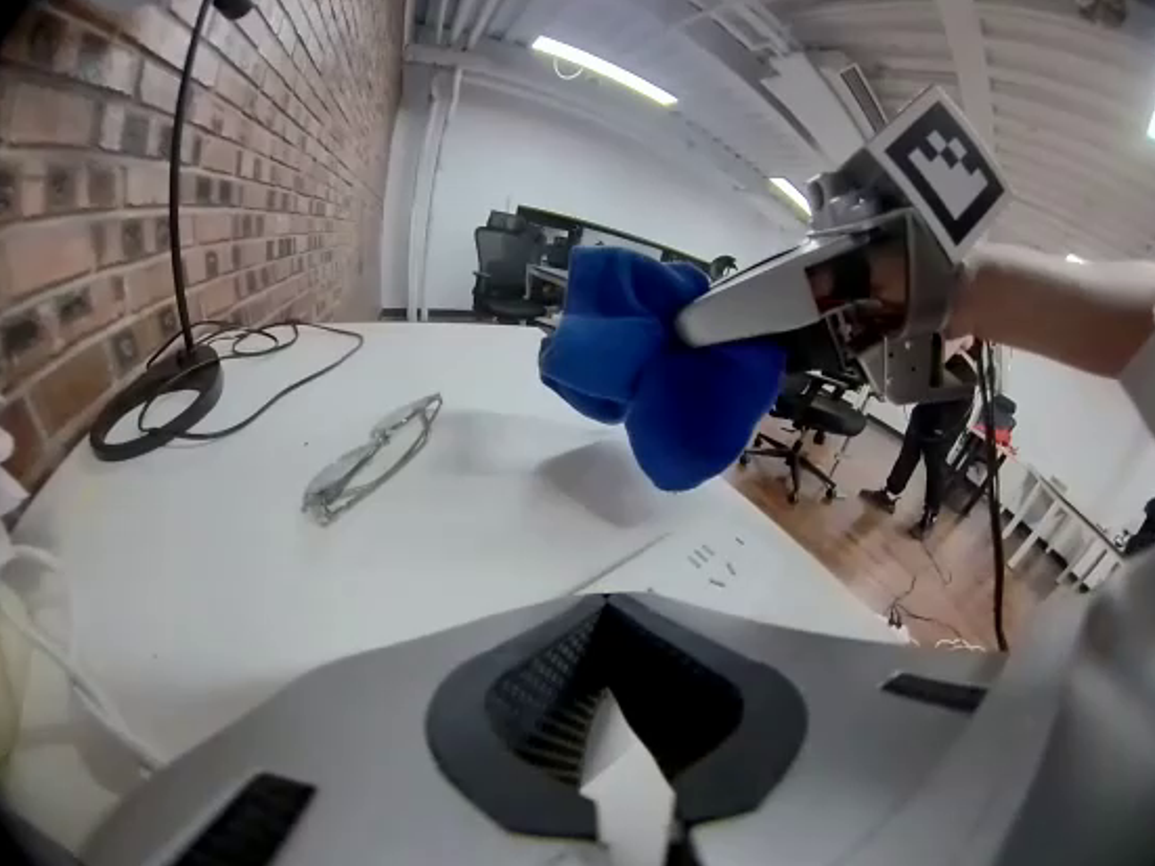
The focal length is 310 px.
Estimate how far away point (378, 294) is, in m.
2.511
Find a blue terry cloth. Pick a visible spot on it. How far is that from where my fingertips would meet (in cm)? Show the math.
Where the fingertips would meet: at (625, 577), depth ~ 11.0 cm
Blue terry cloth: at (690, 407), depth ~ 16.0 cm
Ahead = object depth - fingertip depth = 16.0 - 11.0 = 5.0 cm
Right of the fingertips ~ 3.7 cm
Down from the fingertips ~ -6.6 cm
Straight-line distance = sqrt(ahead**2 + right**2 + down**2) = sqrt(5.0**2 + 3.7**2 + (-6.6)**2) = 9.1 cm
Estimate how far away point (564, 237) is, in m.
3.414
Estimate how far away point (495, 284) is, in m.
2.508
